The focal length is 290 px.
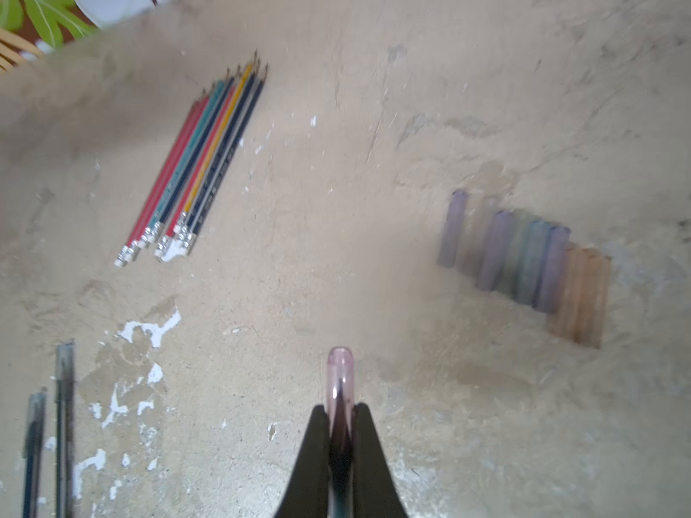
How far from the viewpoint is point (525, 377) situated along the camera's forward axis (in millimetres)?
162

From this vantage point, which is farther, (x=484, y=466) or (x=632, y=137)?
(x=632, y=137)

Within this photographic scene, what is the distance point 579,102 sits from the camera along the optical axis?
0.19m

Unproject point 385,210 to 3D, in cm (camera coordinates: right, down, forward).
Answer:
(2.8, -3.2, 20.9)

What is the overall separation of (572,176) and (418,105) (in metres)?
0.11

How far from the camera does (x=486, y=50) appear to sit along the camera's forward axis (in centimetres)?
22.0

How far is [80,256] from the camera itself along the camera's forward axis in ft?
0.95

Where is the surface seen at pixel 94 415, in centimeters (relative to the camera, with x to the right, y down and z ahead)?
(-20.8, 12.1, 23.4)

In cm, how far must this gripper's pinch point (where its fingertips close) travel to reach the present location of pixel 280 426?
11.6

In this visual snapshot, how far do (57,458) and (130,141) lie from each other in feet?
0.94

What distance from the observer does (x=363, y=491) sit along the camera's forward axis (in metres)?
0.06

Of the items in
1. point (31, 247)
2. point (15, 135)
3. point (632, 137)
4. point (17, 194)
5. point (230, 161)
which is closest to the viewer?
point (632, 137)

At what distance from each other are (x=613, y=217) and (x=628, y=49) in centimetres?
11.0

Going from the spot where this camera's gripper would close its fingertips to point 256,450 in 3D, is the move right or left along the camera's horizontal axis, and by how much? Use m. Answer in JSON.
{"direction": "left", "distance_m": 0.057}

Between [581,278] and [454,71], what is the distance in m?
0.16

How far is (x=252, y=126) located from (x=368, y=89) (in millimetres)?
110

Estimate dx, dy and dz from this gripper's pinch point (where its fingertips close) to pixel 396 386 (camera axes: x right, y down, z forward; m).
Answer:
(0.033, 0.022, 0.083)

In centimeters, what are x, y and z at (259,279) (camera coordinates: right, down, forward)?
(-6.7, 1.5, 22.3)

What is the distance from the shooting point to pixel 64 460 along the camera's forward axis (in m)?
0.23

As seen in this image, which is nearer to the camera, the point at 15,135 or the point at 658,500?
the point at 658,500

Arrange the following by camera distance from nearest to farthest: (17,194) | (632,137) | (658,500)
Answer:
(658,500)
(632,137)
(17,194)

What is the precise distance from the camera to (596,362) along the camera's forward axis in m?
0.15

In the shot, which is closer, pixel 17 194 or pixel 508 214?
pixel 508 214

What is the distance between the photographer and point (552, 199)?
0.594ft

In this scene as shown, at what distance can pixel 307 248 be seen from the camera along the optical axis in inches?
8.60

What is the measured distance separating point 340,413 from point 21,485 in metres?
0.34

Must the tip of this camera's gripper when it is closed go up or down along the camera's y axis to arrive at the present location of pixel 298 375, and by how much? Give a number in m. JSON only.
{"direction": "down", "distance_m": 0.023}
